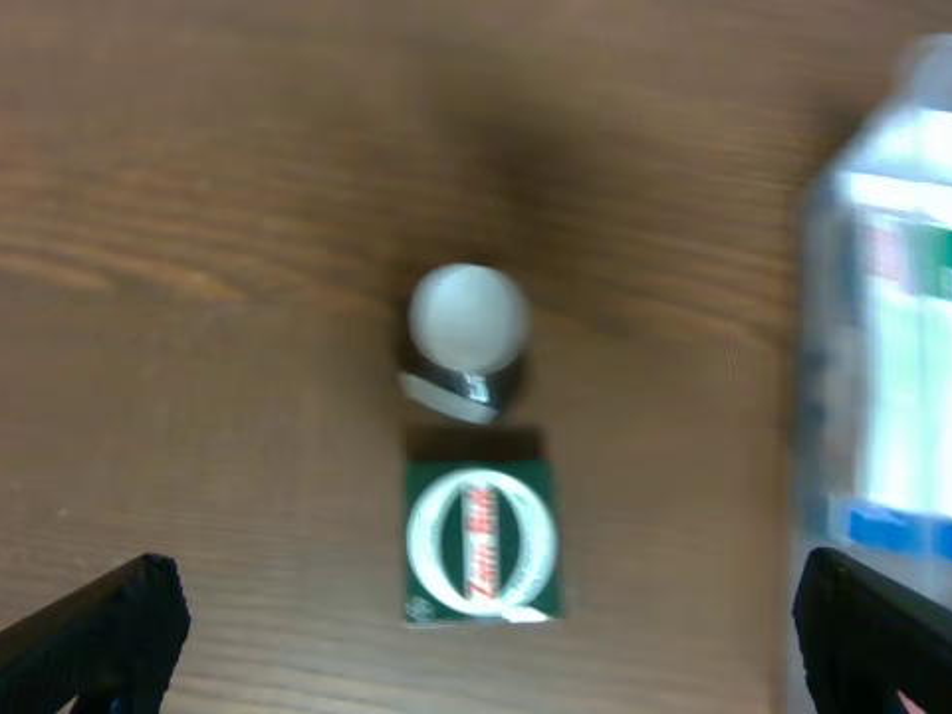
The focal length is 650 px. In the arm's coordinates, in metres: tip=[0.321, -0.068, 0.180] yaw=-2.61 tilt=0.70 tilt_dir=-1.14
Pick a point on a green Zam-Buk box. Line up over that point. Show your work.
Green Zam-Buk box: at (480, 526)
Spot straight below the gripper: (435, 542)
Gap right in the picture ≈ 0.018 m
Gap up in the picture ≈ 0.007 m
Picture right, in the arm's axes = (cos(yaw), sin(yaw)) = (cos(-2.61), sin(-2.61)) = (-0.862, -0.507)
Picture up, in the arm's axes = (-sin(yaw), cos(yaw)) = (0.507, -0.862)
Move = gap right × picture right + gap up × picture up = 0.018 × (-0.862, -0.507) + 0.007 × (0.507, -0.862) = (-0.012, -0.015) m
New position = tip + move = (0.321, -0.068) + (-0.012, -0.015) = (0.309, -0.083) m
Length of the move = √((-0.012)² + (-0.015)²) = 0.019 m
Lined up before the move (within 0.02 m)? 0.019 < 0.02, so yes
